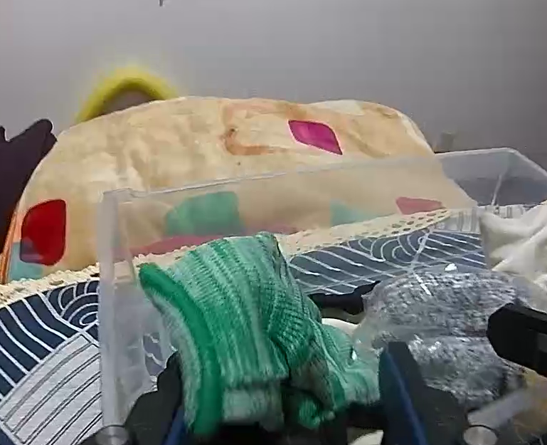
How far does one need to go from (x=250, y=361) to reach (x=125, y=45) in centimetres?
144.1

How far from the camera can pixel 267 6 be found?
136.2cm

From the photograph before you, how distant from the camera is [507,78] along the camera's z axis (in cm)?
172.2

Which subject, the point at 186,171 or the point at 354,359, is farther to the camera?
the point at 186,171

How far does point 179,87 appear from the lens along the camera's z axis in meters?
1.433

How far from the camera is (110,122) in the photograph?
0.722 meters

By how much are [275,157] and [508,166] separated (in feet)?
1.342

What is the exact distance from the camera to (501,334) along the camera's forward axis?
12.5cm

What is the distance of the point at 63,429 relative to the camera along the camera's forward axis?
17.7cm

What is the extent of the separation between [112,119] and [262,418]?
2.370 feet

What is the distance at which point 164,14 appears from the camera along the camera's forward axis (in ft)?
4.245

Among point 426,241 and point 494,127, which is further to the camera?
point 494,127

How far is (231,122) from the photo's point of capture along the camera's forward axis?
0.718m

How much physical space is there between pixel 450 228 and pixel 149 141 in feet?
1.629

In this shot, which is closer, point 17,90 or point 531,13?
point 17,90

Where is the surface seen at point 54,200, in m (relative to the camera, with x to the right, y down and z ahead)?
(-0.299, -0.033, 0.545)

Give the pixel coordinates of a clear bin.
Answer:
(284, 196)

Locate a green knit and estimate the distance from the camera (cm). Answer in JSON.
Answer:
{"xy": [247, 324], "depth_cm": 11.0}

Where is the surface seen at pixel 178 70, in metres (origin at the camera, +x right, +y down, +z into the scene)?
(-0.326, -0.517, 1.401)
